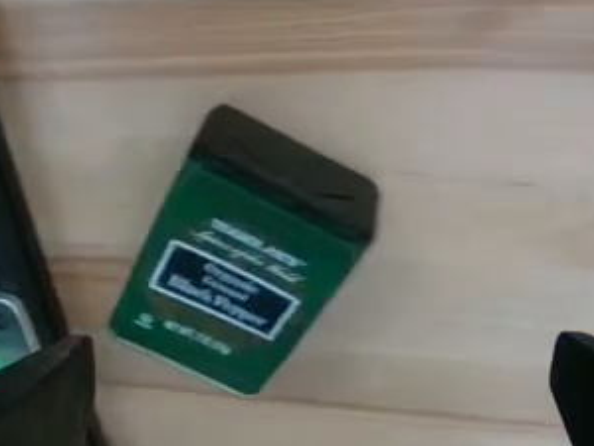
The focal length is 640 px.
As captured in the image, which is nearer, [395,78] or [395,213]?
[395,78]

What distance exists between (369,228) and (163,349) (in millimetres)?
83

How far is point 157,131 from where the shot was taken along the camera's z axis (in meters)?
0.205

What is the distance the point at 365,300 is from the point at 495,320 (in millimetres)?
46

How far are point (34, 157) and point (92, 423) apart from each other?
13.8 centimetres

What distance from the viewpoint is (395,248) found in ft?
0.716

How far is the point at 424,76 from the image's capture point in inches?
7.22

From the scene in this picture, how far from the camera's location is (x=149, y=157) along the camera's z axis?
0.211m

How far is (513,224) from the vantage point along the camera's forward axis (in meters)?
0.206

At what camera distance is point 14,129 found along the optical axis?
21.2 centimetres

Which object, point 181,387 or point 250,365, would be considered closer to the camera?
point 250,365

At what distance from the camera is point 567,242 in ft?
0.680

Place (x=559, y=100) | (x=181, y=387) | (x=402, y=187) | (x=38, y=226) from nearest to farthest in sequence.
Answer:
(x=559, y=100) → (x=402, y=187) → (x=38, y=226) → (x=181, y=387)

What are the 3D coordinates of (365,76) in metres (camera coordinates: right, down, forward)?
(0.019, -0.042, 0.186)

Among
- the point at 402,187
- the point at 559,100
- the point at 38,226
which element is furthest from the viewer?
the point at 38,226

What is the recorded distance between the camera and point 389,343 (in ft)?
0.798

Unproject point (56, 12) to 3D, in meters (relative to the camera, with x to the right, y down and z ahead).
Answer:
(-0.071, -0.062, 0.187)

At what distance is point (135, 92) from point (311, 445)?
174 millimetres

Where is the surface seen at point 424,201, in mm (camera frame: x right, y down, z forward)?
(40, -7, 206)

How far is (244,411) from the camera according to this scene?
278mm

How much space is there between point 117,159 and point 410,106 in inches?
3.81

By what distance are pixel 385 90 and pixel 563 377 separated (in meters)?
0.105

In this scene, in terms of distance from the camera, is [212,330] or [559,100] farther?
[212,330]
